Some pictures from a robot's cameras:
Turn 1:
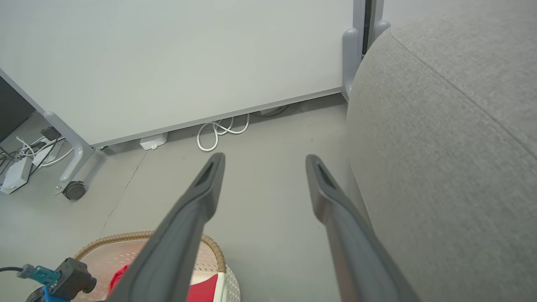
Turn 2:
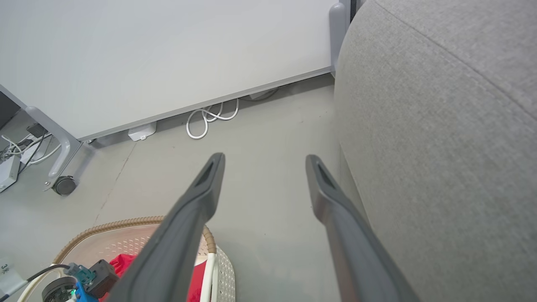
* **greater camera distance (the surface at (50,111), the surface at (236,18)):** the surface at (50,111)
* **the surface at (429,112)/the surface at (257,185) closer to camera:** the surface at (429,112)
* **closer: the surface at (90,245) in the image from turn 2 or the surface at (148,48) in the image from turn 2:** the surface at (90,245) in the image from turn 2
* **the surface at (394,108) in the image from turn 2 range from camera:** 17.2cm
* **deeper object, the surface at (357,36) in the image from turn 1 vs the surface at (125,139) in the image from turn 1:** the surface at (125,139) in the image from turn 1
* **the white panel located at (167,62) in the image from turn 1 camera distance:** 55.2cm
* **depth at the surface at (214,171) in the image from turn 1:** 9.0cm
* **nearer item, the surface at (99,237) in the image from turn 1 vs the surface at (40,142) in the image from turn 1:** the surface at (99,237) in the image from turn 1
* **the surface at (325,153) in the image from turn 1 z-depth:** 57.0cm
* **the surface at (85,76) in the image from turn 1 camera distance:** 56.4cm
